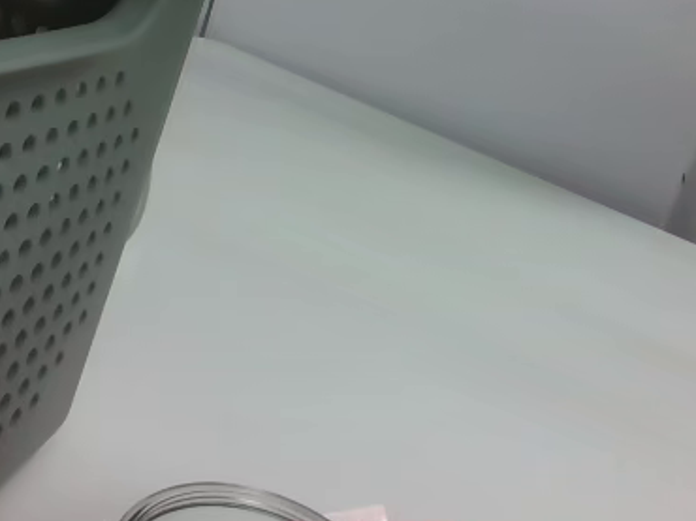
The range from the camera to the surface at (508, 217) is 0.766 metres.
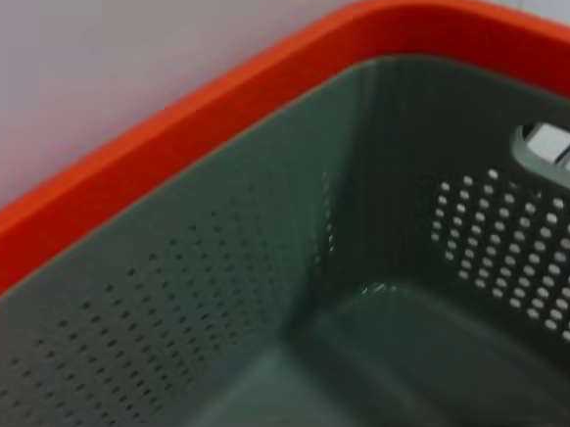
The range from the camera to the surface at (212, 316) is 0.288 metres.
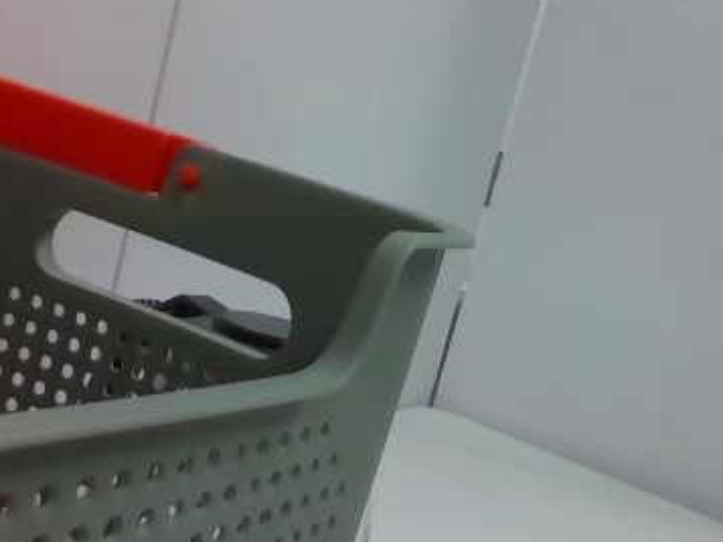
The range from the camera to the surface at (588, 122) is 0.915 metres.
